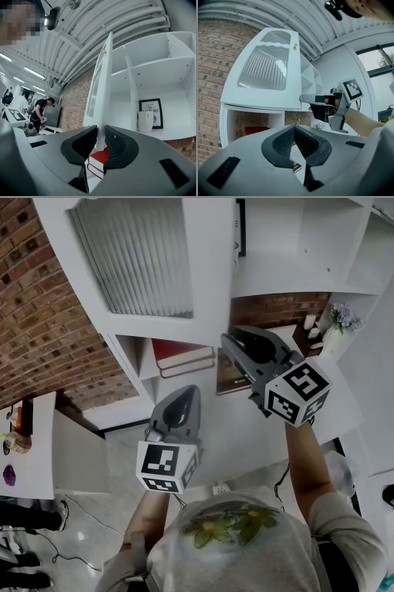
Give me the range from the camera to the surface at (334, 51). In cm, please. Digits only. Answer: 105.6
Please give distance of the surface at (307, 51) from the surface at (323, 67). In cm, please. Digits only. Answer: 53.7
For this image, determine the depth of the surface at (323, 67). In cm, please. Digits only. Answer: 123.8
Need depth of the surface at (307, 116) from the camera. In cm, please. Digits only. Answer: 97.5
Between the surface at (342, 89) and the surface at (307, 51), which is at greater depth? Answer: surface at (307, 51)
From the camera's point of view, how much farther is the surface at (332, 51) than the surface at (288, 113)? In cm, please. Digits only. Answer: 39.6
The surface at (332, 51) from the surface at (288, 113), distance? In cm, please. Digits only. Answer: 176.1
